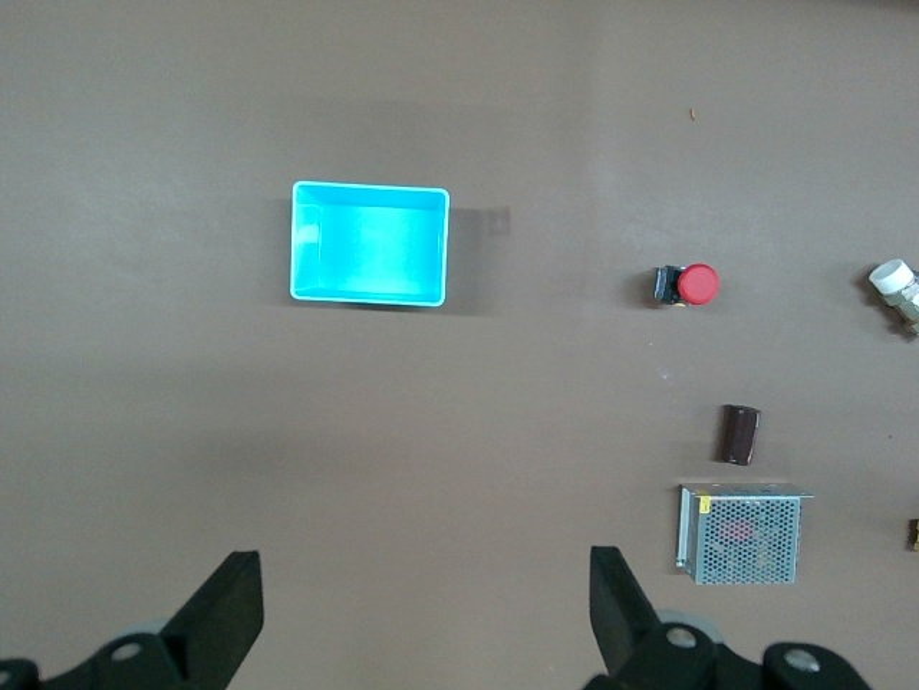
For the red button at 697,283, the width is 0.04 m.
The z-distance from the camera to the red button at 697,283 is 0.52 m.
